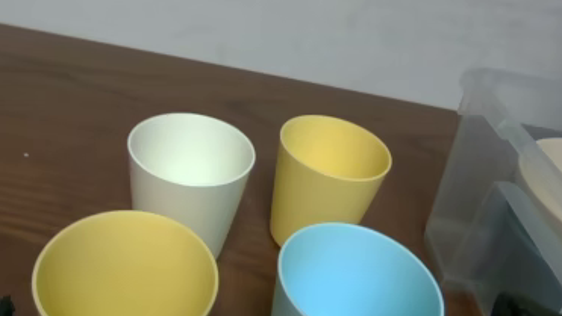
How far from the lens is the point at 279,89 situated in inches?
22.80

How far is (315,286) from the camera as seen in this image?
0.277 metres

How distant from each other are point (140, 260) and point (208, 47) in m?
0.384

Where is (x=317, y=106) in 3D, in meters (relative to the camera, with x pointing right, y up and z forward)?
(0.040, 0.058, 0.560)

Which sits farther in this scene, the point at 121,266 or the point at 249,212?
the point at 249,212

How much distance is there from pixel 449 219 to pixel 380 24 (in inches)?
10.47

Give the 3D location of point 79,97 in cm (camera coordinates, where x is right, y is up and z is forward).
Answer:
(-20.0, 6.0, 47.2)

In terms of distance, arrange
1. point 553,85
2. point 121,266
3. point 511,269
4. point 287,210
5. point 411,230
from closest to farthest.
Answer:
point 121,266 → point 511,269 → point 287,210 → point 553,85 → point 411,230

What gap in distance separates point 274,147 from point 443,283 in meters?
0.191

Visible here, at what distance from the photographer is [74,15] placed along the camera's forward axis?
564mm

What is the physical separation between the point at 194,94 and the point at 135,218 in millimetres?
309

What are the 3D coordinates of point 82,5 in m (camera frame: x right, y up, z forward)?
(-0.234, 0.180, 0.557)

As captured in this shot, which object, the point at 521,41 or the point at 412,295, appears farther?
the point at 521,41

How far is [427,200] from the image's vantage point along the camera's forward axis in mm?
451

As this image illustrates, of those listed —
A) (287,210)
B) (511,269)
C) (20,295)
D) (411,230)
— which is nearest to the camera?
(20,295)

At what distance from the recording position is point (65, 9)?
560mm

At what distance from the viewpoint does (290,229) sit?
1.115 ft

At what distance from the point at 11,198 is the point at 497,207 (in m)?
0.326

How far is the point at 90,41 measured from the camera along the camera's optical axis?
58.4 cm

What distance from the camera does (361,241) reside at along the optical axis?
0.872 feet

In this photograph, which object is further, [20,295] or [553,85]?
[553,85]

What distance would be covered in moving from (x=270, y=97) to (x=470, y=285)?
29.2 cm

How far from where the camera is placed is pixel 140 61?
56.8 cm
